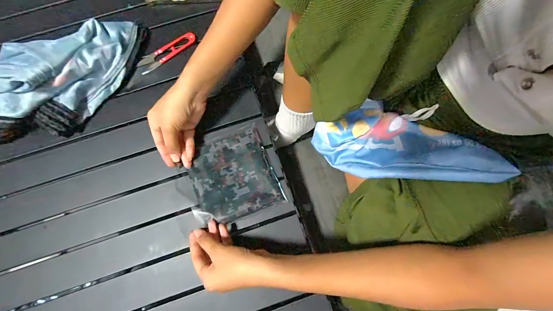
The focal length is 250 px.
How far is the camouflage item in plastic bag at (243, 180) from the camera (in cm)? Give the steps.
Edge pixels: (192, 211), (277, 177)
Real size ~ 14.5 cm
Size in pixels = sqrt((277 - 192)**2 + (211 - 177)**2) = 92 px
Depth = focal length * real size / size in pixels = 250 * 14.5 / 92 = 39.4 cm
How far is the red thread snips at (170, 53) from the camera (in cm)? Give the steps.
Edge pixels: (137, 67), (195, 35)
Real size ~ 12.3 cm
Size in pixels = sqrt((195 - 137)**2 + (67 - 35)**2) = 66 px
Depth = focal length * real size / size in pixels = 250 * 12.3 / 66 = 46.6 cm
